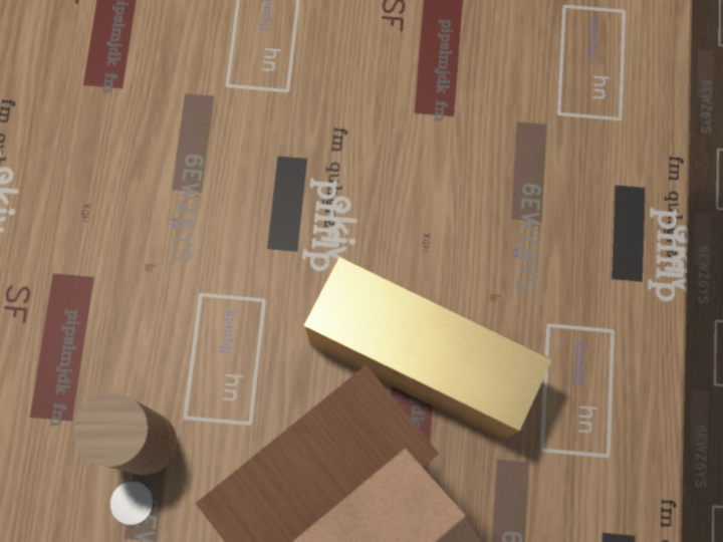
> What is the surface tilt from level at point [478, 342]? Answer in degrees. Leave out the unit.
0
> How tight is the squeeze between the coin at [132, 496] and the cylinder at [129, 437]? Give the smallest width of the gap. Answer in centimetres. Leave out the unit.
0.4
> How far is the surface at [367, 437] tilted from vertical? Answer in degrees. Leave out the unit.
90
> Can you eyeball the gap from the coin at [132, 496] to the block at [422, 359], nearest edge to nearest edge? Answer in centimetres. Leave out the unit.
12.4
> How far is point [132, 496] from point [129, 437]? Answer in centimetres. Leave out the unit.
9.3
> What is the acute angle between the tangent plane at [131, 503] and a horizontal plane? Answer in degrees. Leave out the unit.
0
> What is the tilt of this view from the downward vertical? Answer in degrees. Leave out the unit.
13
